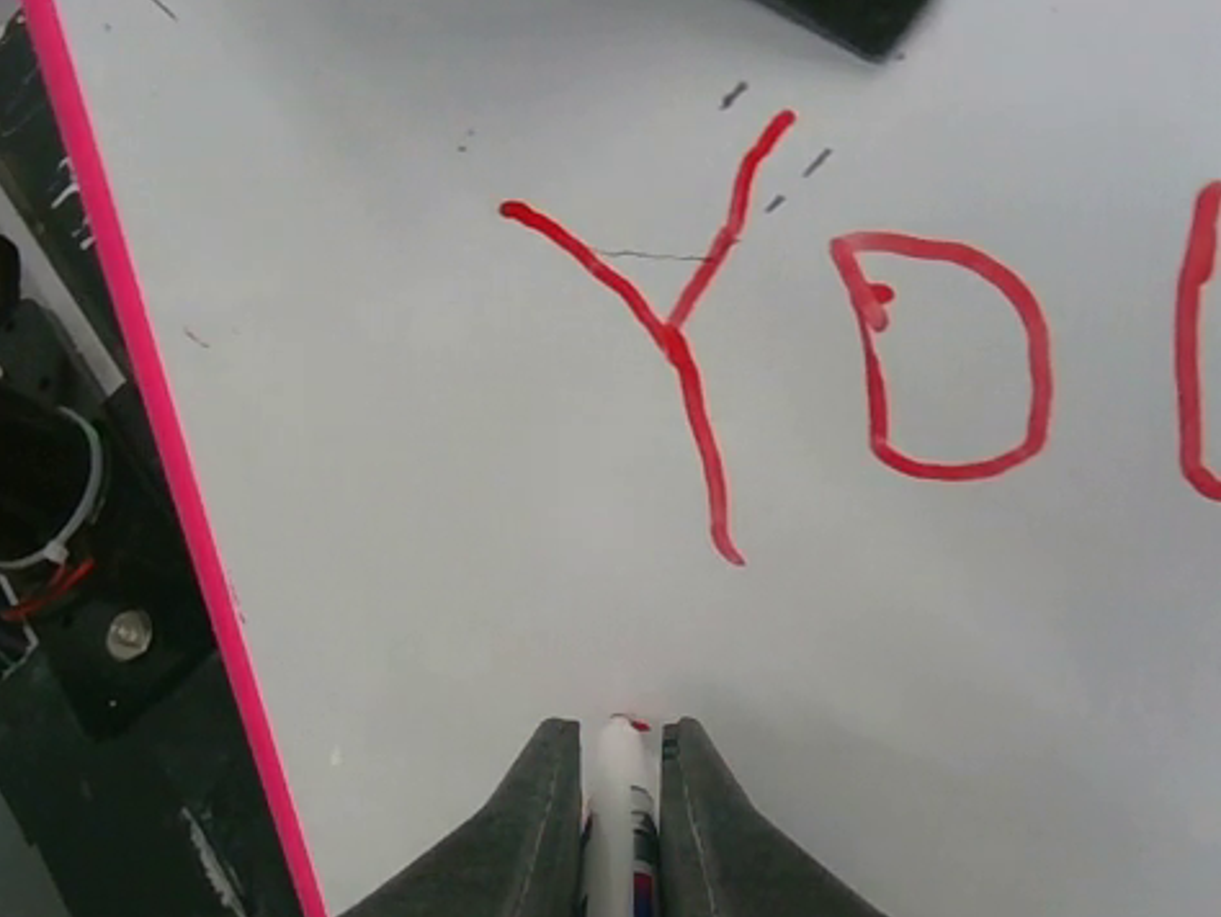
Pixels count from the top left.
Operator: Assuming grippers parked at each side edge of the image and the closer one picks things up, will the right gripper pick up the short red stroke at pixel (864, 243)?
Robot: Yes.
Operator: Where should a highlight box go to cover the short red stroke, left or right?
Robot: Right.
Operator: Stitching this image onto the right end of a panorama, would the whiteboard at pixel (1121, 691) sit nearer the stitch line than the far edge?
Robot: No.
